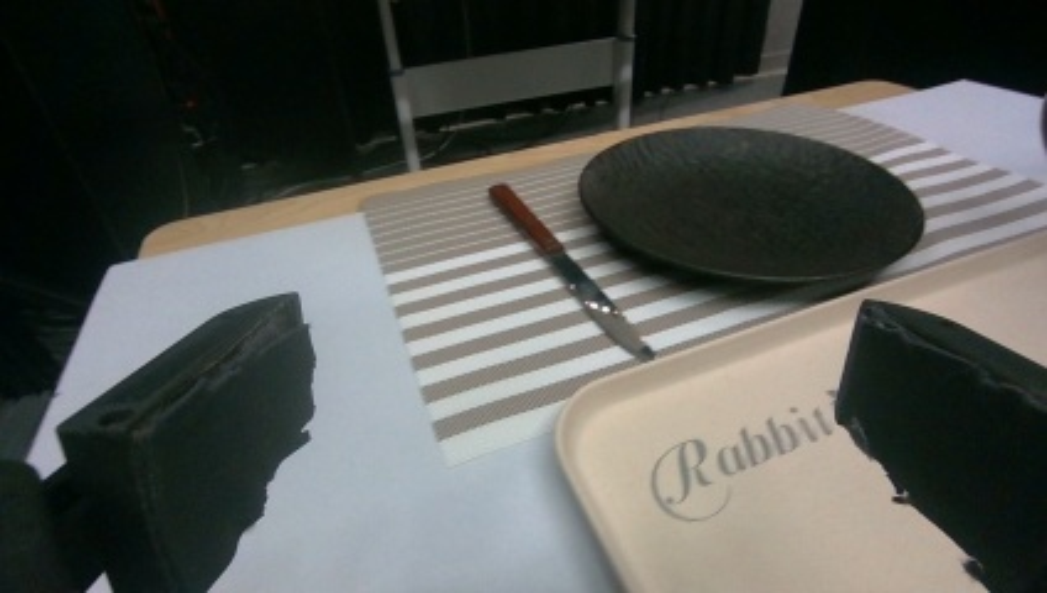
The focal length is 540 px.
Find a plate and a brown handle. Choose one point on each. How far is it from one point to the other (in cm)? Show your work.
Plate: pixel (751, 203), depth ≈ 36.0 cm
Brown handle: pixel (502, 196), depth ≈ 38.5 cm
Gap across the image ≈ 16.9 cm
Depth gap = 38.5 - 36.0 = 2.5 cm
Total distance = √(gap across the image² + depth gap²) = √(16.9² + 2.5²) = 17.1 cm
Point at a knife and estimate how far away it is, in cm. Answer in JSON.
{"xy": [598, 305], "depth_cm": 29.1}
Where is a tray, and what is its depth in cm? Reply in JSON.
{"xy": [771, 522], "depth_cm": 19.0}
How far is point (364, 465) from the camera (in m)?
0.222
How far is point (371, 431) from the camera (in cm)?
23.6
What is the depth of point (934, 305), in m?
0.276
